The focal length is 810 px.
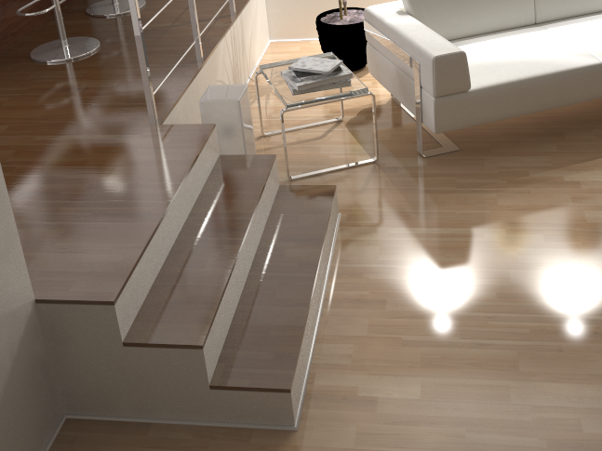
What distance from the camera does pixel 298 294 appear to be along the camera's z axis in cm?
292

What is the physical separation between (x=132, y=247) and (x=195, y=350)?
1.37 ft

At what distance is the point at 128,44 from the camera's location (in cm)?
448

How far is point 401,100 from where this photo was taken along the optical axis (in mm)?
4089

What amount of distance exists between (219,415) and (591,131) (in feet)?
8.02

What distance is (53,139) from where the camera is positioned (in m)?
3.47

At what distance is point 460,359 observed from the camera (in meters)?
2.80

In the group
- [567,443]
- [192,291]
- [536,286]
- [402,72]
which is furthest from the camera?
[402,72]

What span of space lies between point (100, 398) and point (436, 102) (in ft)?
6.35

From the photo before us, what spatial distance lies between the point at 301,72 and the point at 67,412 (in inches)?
72.3

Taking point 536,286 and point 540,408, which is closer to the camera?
point 540,408

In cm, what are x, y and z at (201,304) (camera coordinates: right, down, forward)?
(-32, 24, 267)

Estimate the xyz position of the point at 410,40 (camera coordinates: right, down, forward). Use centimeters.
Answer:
(52, -87, 378)

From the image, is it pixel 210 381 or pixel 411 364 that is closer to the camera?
pixel 210 381

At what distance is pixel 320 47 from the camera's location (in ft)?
17.9

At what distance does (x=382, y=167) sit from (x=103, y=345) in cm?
181

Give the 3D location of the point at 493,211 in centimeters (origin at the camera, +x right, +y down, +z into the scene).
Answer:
(82, -6, 353)

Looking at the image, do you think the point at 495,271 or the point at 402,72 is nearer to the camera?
the point at 495,271

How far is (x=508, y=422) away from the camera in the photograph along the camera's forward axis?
2.56 metres

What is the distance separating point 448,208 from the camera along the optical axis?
11.8 feet

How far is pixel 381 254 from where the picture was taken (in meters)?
3.34

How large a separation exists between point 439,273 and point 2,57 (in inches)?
110

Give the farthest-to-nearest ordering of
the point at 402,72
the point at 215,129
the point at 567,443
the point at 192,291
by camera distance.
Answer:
the point at 402,72 > the point at 215,129 > the point at 192,291 > the point at 567,443
